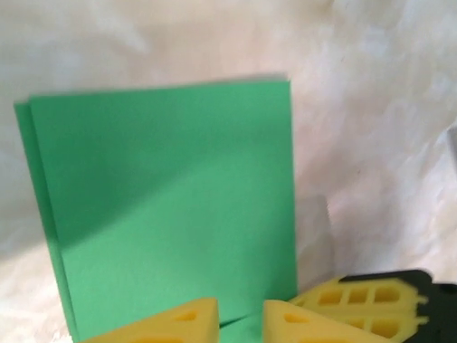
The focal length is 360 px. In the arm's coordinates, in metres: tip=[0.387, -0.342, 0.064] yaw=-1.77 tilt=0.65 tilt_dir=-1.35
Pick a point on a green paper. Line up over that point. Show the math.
Green paper: pixel (170, 191)
Where the gripper would land: (170, 257)
Error right in the image ≈ 0.001 m
Error up in the image ≈ 0.025 m
Image right, in the arm's axes = (cos(yaw), sin(yaw)) = (cos(-1.77), sin(-1.77)) = (-0.198, -0.980)
Image up, in the arm's axes = (-sin(yaw), cos(yaw)) = (0.980, -0.198)
Move = error right × image right + error up × image up = 0.001 × (-0.198, -0.980) + 0.025 × (0.980, -0.198) = (0.024, -0.006) m
Goal = tip + move = (0.387, -0.342) + (0.024, -0.006) = (0.411, -0.348) m
Distance to move = √(0.024² + (-0.006)²) = 0.025 m
Already lined up (within 0.02 m)? 0.025 ≥ 0.02, so no
